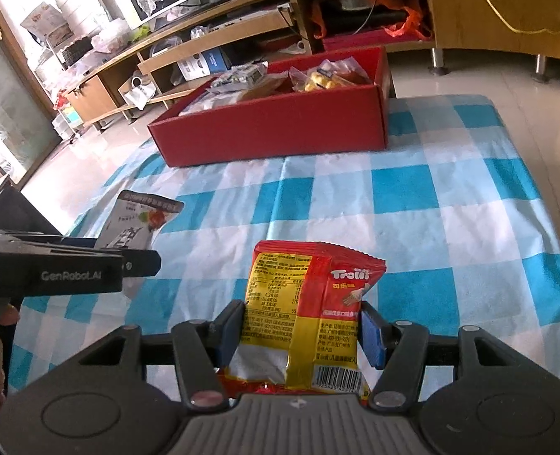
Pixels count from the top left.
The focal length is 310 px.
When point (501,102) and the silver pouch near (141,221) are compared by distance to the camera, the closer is the silver pouch near (141,221).
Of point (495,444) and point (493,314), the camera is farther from point (493,314).
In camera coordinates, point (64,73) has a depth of 1389 mm.
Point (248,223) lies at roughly 283 mm from the camera.
